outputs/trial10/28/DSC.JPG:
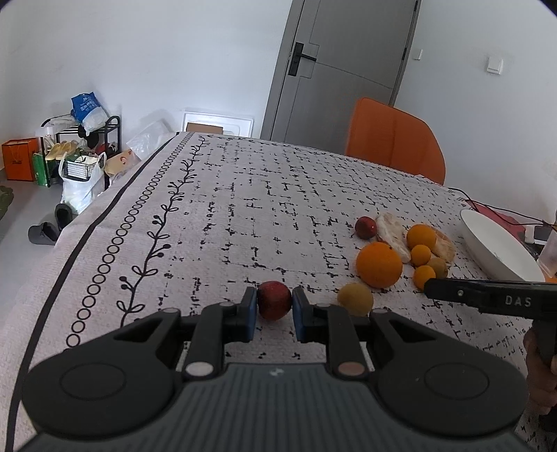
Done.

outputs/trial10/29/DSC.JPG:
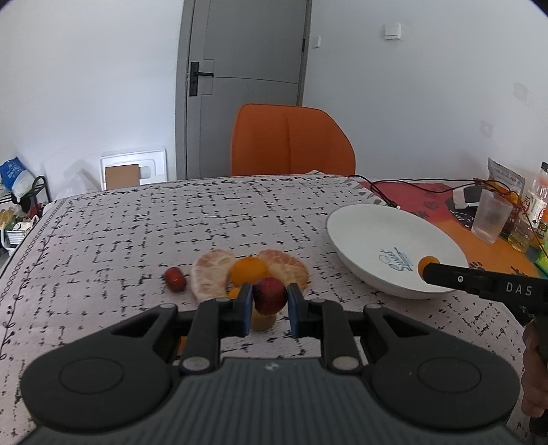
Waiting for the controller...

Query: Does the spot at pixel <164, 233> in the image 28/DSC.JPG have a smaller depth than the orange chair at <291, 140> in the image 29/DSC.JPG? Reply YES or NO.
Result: YES.
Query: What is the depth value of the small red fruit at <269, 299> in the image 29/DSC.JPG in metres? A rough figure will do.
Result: 0.14 meters.
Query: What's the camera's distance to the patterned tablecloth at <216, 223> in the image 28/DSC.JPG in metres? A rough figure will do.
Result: 0.24 meters.
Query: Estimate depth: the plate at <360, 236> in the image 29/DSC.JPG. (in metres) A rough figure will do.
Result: 0.35 meters.
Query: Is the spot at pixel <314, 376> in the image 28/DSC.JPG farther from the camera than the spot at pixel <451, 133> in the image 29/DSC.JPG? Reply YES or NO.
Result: NO.
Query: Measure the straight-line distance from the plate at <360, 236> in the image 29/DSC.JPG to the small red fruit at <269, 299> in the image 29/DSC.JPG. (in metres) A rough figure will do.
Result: 0.25 meters.
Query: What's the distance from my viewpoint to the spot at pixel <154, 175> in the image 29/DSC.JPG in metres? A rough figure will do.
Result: 1.57 meters.
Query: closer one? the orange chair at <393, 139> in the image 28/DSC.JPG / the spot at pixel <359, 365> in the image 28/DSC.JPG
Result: The spot at pixel <359, 365> in the image 28/DSC.JPG.
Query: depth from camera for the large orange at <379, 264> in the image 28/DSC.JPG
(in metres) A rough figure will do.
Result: 0.21 meters.
